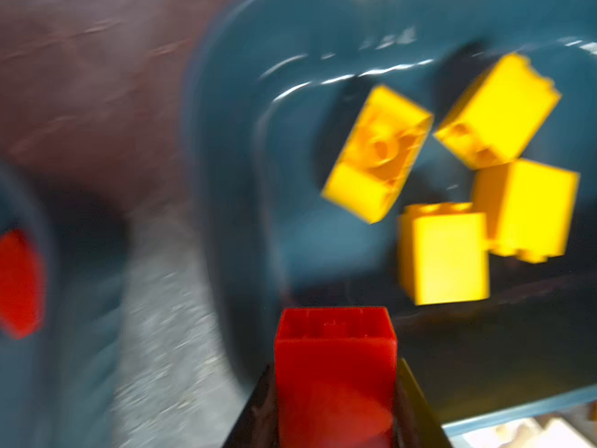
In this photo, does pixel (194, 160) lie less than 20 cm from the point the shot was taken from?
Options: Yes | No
Yes
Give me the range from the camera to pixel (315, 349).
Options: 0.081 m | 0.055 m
0.081 m
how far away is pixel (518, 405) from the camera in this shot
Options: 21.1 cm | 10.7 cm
10.7 cm
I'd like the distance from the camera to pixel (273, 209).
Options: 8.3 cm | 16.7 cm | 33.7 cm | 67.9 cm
16.7 cm
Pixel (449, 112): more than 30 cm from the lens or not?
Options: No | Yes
No
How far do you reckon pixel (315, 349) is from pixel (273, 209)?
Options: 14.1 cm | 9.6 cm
9.6 cm
